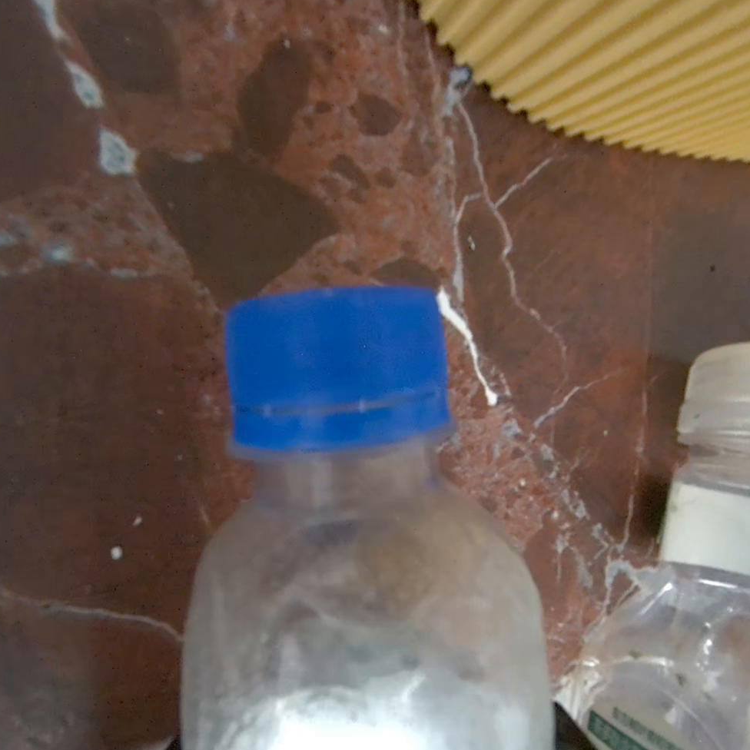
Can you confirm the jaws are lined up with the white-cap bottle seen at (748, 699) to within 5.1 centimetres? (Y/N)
N.
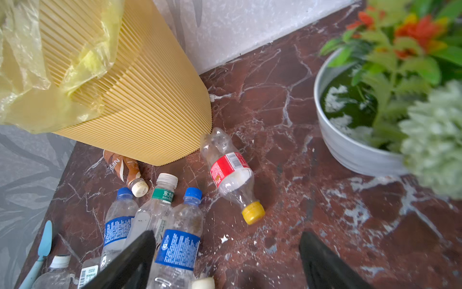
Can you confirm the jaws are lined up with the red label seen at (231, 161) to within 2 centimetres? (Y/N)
N.
